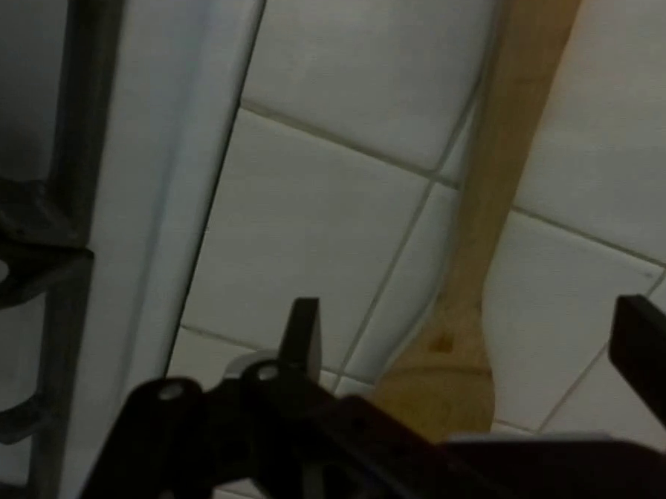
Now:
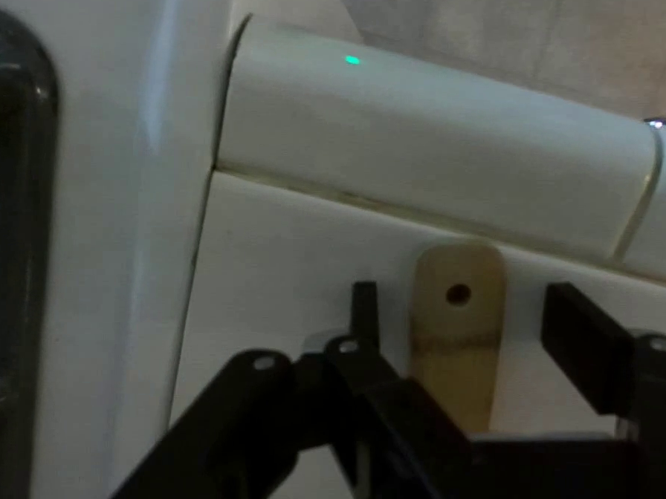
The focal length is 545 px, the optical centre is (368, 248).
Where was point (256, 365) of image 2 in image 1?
on the gripper
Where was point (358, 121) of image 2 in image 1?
out of view
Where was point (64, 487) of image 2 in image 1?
[143, 106]
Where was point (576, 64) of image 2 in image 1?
out of view
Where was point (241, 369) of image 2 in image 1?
on the gripper
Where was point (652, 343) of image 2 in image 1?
on the gripper
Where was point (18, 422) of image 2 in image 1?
[107, 22]
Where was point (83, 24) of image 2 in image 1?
out of view
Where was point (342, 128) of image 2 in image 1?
out of view
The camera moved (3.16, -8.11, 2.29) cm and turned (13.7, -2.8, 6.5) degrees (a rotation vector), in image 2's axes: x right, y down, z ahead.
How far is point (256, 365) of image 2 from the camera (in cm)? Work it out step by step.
Same point in image 1: it moves with the camera, so can't triangulate
Estimated depth ≈ 11.4 cm
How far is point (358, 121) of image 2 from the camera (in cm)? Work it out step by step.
Same point in image 1: out of view, so can't triangulate
Estimated depth ≈ 15.4 cm
